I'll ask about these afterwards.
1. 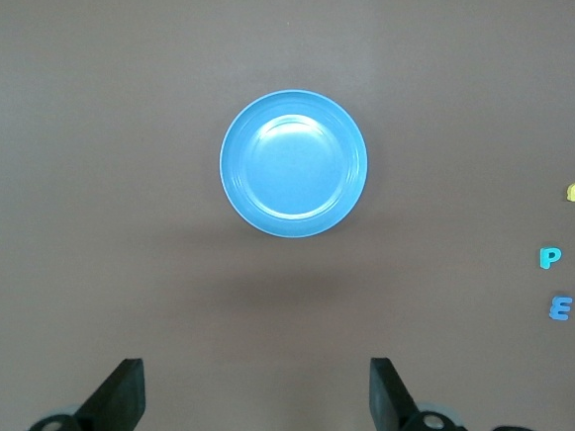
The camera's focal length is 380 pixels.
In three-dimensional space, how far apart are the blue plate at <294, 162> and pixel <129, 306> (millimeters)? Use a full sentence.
The estimated distance from pixel <129, 306> to the blue plate at <294, 162> is 329 mm.
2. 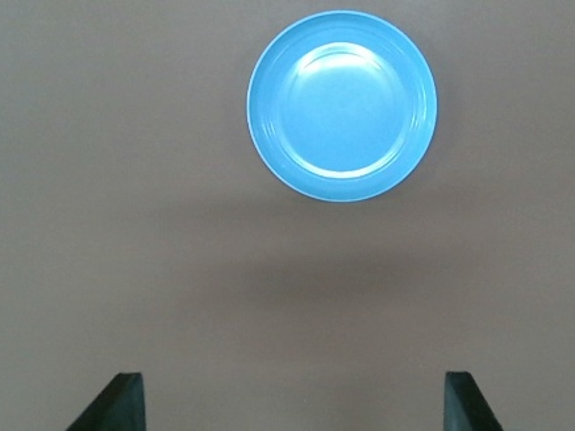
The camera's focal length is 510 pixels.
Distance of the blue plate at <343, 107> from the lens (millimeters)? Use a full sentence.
Along the camera's viewing axis, the blue plate at <343, 107> is 536 mm out.
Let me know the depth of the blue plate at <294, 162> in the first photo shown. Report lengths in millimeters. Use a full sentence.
From the look of it, the blue plate at <294, 162> in the first photo shown is 528 mm from the camera.
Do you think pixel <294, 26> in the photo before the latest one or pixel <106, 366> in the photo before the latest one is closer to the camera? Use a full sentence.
Comparing how far pixel <294, 26> in the photo before the latest one and pixel <106, 366> in the photo before the latest one are from the camera, the nearer is pixel <294, 26> in the photo before the latest one.
